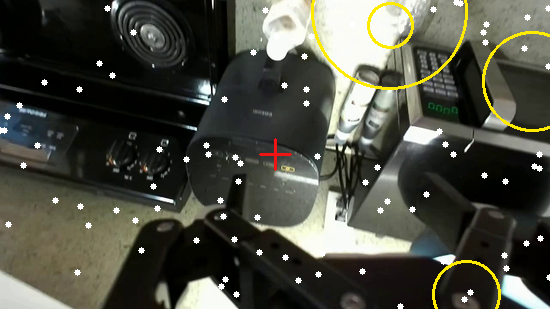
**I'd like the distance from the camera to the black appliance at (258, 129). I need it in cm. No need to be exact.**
55

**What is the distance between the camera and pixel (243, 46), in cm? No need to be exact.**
73

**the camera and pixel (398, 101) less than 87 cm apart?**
yes

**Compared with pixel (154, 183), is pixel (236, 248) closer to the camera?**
yes

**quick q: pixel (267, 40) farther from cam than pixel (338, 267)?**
yes

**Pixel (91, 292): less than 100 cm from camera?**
yes

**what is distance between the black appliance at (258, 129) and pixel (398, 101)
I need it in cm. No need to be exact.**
25

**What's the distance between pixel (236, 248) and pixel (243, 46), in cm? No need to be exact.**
70

